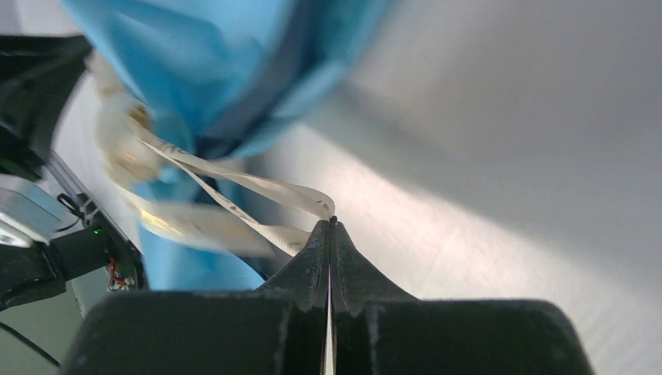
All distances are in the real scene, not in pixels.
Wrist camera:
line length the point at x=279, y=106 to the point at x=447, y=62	83 millimeters.
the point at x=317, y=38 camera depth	154 millimeters.
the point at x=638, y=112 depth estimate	103 millimeters.
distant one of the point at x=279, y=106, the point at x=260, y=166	The point at x=260, y=166.
